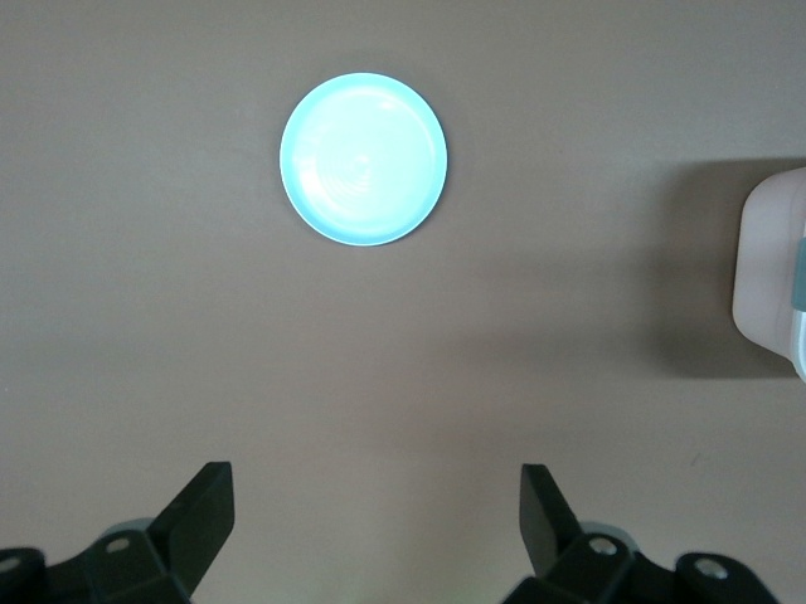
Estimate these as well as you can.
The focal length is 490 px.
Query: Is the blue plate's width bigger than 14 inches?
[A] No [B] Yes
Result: [A]
